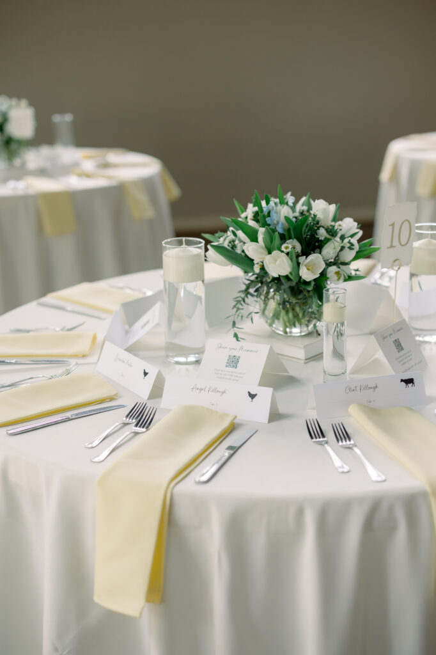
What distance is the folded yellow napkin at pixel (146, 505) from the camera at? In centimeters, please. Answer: 168.4 cm
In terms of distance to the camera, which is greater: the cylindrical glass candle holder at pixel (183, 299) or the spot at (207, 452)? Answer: The cylindrical glass candle holder at pixel (183, 299)
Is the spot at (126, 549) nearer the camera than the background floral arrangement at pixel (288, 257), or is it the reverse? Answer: The spot at (126, 549)
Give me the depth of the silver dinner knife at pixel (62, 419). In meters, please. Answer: 1.923 m
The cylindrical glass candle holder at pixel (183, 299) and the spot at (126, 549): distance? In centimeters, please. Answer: 61.0 cm
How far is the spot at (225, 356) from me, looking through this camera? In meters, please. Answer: 1.985 m
